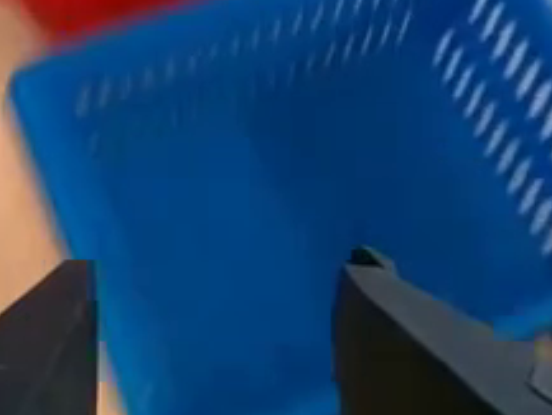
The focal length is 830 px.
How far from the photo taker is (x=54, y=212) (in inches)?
8.38

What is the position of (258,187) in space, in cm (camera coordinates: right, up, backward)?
(-0.7, 0.7, -28.0)

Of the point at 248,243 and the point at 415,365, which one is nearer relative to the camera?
the point at 415,365

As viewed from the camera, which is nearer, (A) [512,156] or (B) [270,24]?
(B) [270,24]

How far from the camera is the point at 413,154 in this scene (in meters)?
0.289

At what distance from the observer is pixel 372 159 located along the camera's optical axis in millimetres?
287

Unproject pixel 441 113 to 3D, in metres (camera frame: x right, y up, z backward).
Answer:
(0.055, 0.033, -0.294)

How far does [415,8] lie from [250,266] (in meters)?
0.102

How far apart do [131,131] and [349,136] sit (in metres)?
0.075

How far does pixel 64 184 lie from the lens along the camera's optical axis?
21.6 centimetres

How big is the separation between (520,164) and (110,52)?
13.5 centimetres

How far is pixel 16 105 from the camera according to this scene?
0.219 m

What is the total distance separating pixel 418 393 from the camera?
0.084 m

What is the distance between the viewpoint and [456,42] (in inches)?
11.18

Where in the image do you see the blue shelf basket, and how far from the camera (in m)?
[357, 174], 0.285 m

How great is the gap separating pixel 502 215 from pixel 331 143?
0.194ft

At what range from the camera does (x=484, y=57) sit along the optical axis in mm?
273

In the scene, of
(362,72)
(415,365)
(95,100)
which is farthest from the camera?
(362,72)
